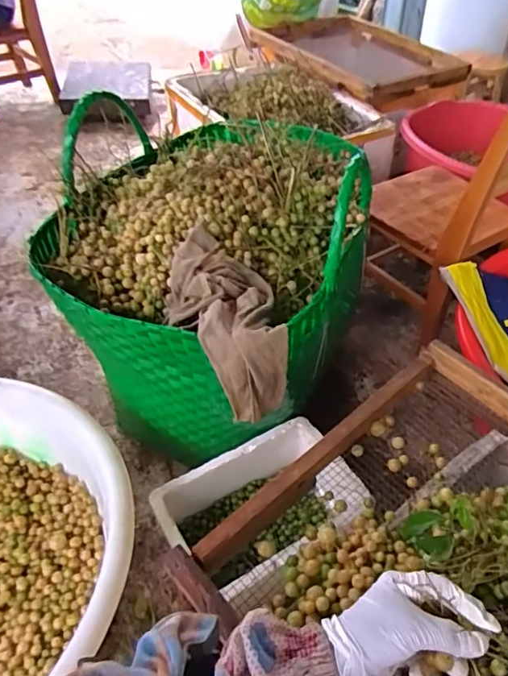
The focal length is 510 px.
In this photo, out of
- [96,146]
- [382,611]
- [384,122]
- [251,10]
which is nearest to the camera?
[382,611]

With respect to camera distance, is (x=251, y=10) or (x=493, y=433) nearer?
(x=493, y=433)

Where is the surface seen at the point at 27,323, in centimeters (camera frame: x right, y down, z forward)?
(-50.2, -2.5, 124.7)

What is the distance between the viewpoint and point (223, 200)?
0.854 meters

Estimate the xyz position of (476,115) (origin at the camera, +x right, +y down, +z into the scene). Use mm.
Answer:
(654, -640, 1461)

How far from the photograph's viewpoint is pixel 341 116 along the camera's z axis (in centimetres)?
138.1

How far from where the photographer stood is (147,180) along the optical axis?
2.982 feet

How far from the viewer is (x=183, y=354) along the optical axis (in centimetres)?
70.4

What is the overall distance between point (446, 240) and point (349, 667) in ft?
2.661

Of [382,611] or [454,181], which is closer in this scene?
[382,611]

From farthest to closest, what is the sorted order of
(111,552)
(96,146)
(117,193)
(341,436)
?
(96,146) → (117,193) → (111,552) → (341,436)

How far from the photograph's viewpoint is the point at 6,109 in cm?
209.7

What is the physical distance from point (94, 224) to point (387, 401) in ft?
1.804

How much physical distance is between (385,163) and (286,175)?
608 mm

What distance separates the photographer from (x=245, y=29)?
1.759 meters

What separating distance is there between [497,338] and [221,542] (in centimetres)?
63.5

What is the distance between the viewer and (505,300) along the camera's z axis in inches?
37.96

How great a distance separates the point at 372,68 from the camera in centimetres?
173.9

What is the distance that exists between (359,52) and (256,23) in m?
0.358

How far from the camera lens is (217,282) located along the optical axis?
2.402 feet

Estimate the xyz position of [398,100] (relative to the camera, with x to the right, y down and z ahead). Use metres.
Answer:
(0.427, -0.674, 1.476)

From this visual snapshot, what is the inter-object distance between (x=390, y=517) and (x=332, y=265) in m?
0.343

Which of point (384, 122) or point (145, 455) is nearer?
point (145, 455)
